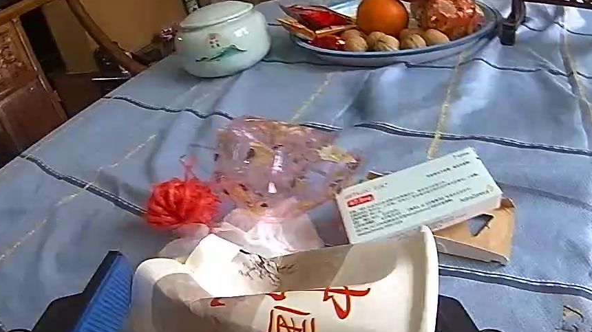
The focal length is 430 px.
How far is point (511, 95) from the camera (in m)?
0.38
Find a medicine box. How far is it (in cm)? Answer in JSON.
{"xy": [420, 196], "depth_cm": 25.3}
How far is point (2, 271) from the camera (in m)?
0.32
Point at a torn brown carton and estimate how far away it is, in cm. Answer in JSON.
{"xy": [479, 234], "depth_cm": 24.6}
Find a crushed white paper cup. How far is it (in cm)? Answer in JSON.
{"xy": [297, 327], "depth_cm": 9.1}
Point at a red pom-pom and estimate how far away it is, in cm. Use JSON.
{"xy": [183, 203], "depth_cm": 27.4}
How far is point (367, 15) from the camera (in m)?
0.54
